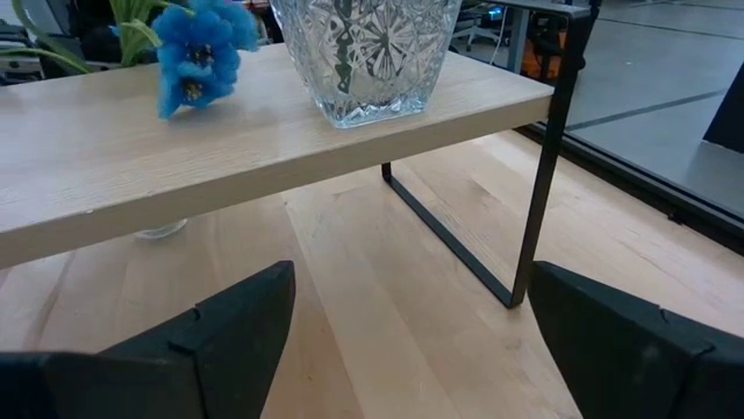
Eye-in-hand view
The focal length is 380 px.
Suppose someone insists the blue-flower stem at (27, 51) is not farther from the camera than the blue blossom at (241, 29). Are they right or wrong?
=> Wrong
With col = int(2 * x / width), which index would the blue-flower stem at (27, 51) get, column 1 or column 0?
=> Column 0
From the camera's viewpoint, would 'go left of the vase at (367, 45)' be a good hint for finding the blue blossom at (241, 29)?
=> Yes
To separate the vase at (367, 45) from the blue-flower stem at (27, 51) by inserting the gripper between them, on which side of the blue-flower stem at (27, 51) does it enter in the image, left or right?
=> Right
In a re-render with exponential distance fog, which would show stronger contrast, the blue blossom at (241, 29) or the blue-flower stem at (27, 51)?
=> The blue blossom
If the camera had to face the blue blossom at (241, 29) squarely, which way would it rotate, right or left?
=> Left
